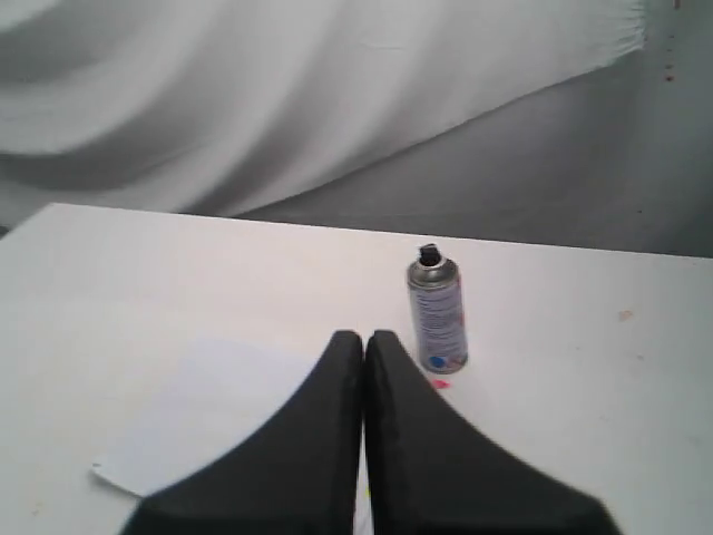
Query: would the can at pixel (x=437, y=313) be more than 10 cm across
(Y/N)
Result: N
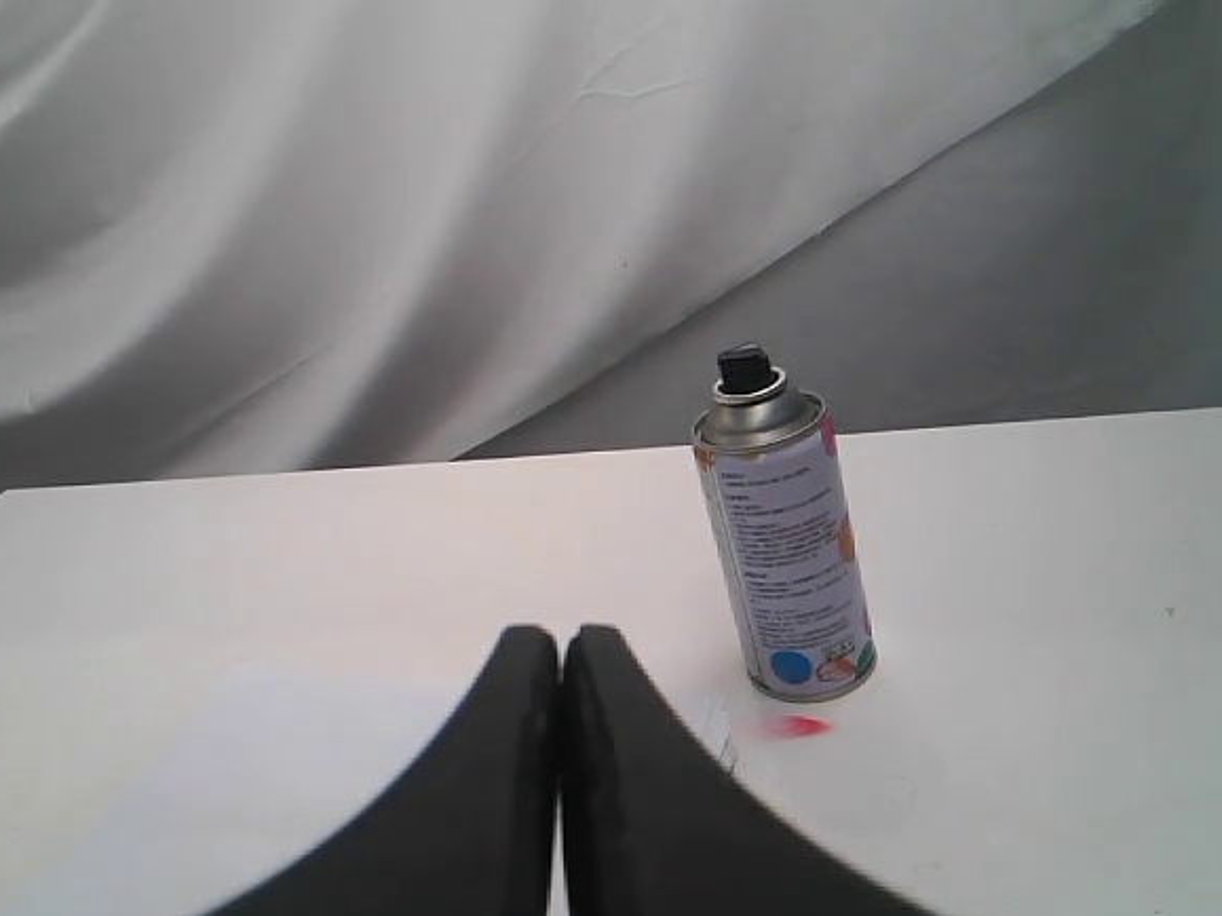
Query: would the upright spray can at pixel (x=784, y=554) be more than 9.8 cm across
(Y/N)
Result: N
